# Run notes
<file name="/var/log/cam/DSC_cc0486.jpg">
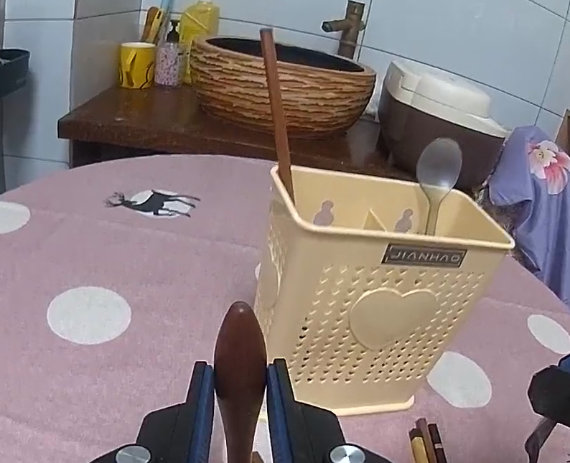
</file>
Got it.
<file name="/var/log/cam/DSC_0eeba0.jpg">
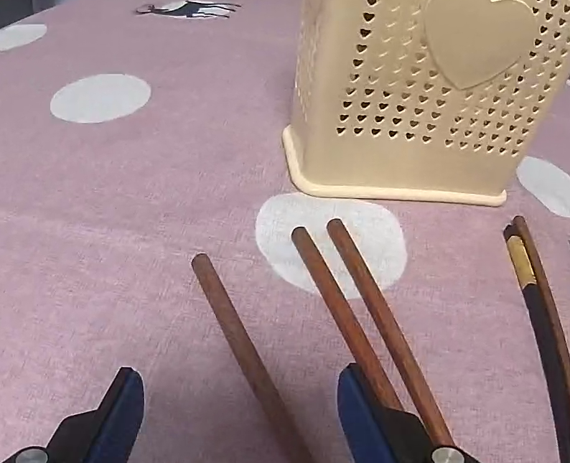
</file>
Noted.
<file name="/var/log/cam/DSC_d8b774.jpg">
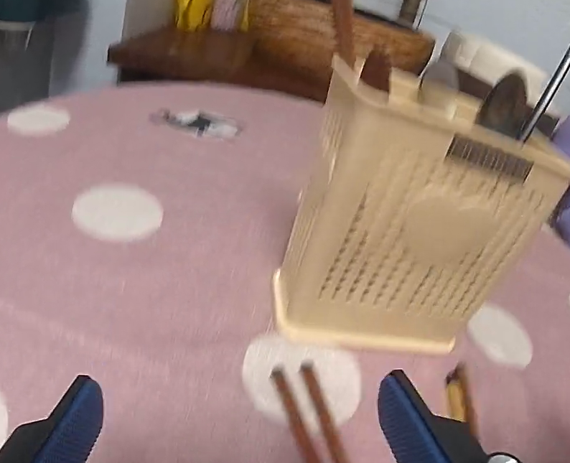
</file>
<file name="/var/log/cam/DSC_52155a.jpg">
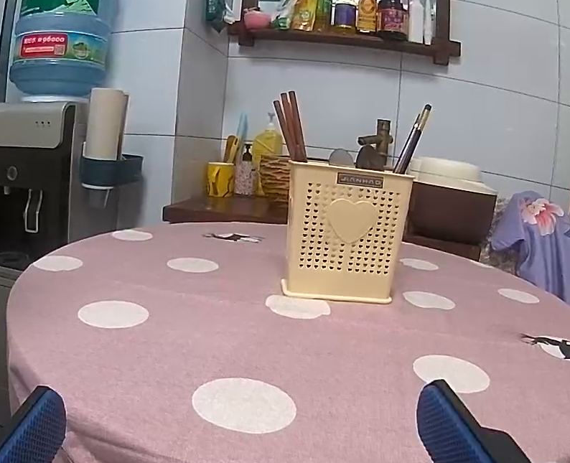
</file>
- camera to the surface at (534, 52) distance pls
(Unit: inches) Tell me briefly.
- I'd estimate 50.3 inches.
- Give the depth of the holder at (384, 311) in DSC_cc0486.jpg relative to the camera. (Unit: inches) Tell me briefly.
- That's 9.5 inches.
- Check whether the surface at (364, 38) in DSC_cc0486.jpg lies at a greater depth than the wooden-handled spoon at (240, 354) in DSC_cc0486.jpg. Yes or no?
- yes
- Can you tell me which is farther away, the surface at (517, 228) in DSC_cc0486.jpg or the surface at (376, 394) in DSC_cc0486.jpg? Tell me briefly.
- The surface at (517, 228) in DSC_cc0486.jpg is the more distant one.
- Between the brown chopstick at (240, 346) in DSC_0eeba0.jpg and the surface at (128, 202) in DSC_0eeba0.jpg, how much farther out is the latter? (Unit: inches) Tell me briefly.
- Looks like 1.8 inches.
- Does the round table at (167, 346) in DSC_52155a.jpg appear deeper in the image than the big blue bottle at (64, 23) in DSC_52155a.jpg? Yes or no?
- no
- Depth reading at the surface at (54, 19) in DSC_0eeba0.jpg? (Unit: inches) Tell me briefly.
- About 14.9 inches.
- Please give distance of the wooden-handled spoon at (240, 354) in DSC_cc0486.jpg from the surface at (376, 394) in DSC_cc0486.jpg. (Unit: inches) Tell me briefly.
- Roughly 8.1 inches.
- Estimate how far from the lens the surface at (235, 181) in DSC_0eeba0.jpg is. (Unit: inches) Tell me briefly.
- Approximately 8.6 inches.
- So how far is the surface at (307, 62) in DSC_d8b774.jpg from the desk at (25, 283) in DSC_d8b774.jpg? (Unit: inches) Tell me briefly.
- About 25.0 inches, straight-line.
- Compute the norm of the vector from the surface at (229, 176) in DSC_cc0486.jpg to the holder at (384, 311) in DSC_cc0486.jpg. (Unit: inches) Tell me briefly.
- They're about 16.0 inches apart.
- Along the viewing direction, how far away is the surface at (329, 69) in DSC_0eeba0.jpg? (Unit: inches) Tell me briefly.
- About 6.8 inches.
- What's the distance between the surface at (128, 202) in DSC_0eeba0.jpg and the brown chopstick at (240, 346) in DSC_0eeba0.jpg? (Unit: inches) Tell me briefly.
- It comes to 3.6 inches.
